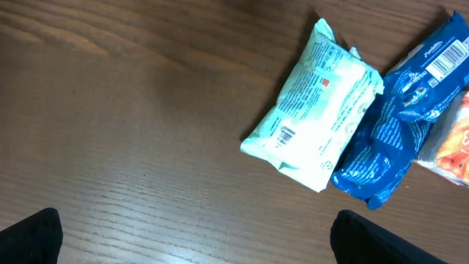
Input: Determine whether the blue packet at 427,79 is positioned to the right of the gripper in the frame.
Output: yes
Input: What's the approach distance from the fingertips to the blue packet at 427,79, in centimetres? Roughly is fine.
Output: 17
